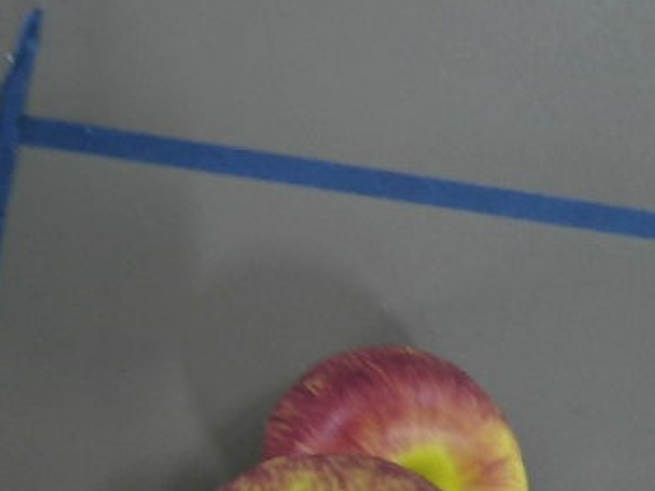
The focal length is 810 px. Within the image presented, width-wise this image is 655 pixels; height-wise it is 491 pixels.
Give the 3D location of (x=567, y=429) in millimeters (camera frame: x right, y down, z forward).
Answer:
(79, 61, 274)

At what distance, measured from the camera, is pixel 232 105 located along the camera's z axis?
0.856 feet

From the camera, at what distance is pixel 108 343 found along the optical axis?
25.2 cm

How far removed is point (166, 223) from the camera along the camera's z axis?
10.10 inches

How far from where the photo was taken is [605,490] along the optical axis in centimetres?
27.6

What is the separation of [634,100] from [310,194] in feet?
0.382

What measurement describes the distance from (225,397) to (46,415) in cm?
5.6

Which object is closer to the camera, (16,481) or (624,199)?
(16,481)

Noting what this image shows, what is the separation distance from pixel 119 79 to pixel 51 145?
30 millimetres

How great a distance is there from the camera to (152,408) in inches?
9.98

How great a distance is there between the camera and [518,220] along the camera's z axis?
27.5 cm

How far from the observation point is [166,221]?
0.256m

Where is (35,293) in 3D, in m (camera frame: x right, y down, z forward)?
(-0.092, 0.015, 0.250)

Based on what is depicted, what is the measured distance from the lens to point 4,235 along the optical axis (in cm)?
24.9

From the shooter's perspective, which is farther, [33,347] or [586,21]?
[586,21]

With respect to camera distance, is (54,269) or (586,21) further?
(586,21)

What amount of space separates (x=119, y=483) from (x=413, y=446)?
10.0cm

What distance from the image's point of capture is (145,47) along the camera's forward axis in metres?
0.257

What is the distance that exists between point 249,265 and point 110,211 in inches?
1.88

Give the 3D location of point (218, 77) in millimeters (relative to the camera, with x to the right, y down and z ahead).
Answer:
(-35, -55, 261)
